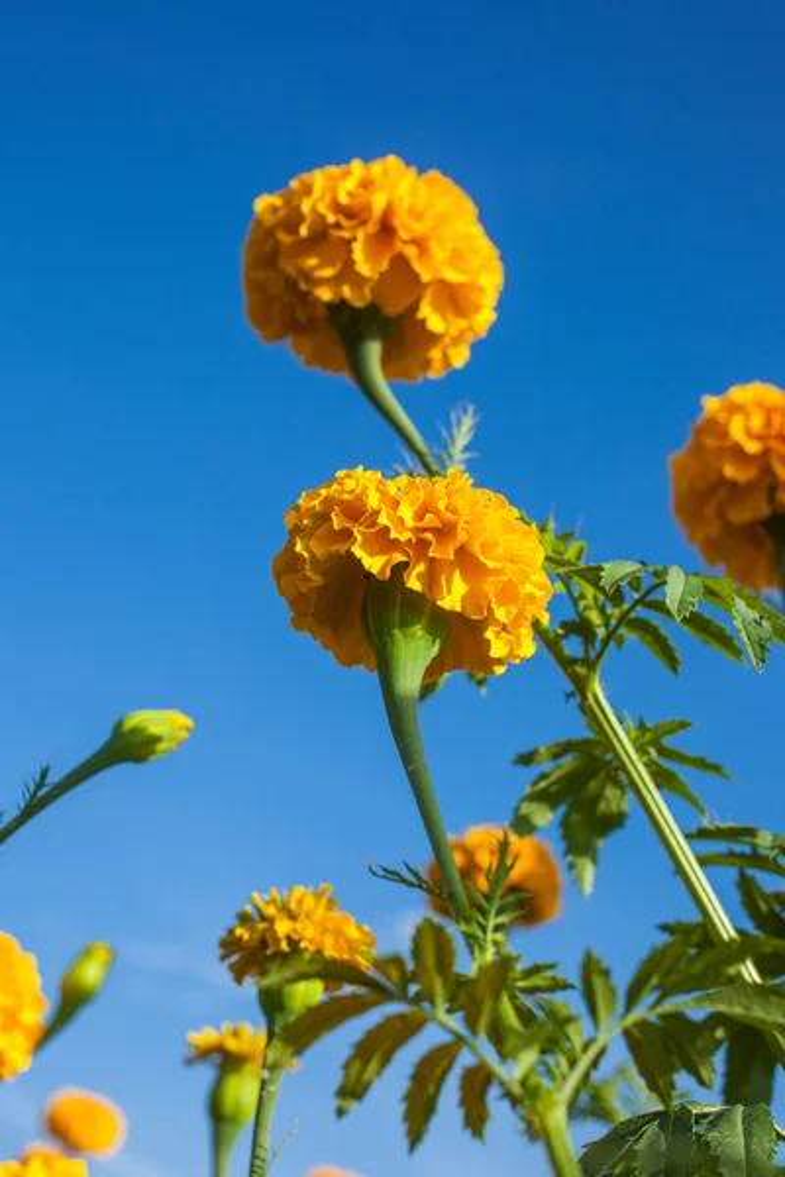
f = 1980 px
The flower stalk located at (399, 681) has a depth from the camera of 57 cm.
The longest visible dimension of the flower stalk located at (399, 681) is 10 cm.
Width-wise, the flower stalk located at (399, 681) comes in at 1 cm.
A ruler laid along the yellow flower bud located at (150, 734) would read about 3 cm.
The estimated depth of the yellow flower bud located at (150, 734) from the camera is 65 cm.
